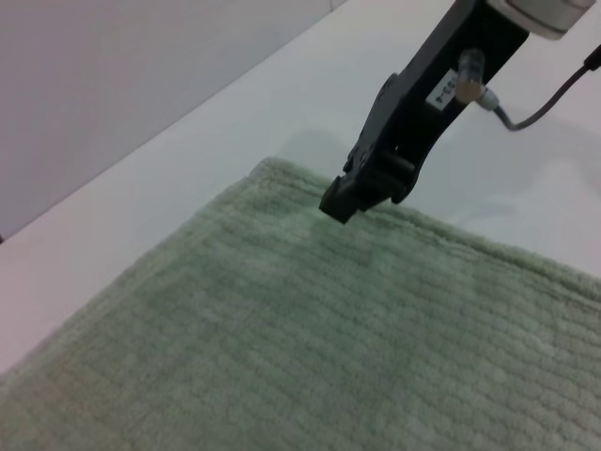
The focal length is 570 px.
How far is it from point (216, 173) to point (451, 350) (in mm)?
216

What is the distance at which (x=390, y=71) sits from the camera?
493mm

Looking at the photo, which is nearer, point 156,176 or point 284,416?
point 284,416

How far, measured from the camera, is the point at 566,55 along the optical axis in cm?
47.7

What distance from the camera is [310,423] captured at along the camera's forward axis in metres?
0.273

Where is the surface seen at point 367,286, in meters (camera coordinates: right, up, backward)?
(0.042, -0.033, -0.326)

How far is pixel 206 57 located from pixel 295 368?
291 millimetres

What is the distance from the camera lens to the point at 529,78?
46.0cm

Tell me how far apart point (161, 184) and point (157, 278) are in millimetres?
96

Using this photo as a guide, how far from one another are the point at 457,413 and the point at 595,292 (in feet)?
0.343

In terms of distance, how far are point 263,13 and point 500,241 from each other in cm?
30.1

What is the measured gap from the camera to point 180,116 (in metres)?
0.481

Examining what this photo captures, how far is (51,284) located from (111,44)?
6.69 inches

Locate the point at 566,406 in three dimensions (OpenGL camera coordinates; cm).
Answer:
(12.4, -8.2, -26.3)

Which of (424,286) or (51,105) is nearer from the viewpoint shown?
(424,286)

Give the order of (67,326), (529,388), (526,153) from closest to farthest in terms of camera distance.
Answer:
(529,388)
(67,326)
(526,153)

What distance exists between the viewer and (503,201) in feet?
1.197

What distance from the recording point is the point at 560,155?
15.34 inches

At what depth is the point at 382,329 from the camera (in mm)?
305

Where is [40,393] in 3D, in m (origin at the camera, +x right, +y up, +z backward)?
(-0.131, -0.086, -0.300)

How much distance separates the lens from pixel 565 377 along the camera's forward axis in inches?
10.77

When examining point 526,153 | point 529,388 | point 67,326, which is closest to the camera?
point 529,388

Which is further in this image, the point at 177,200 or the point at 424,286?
the point at 177,200
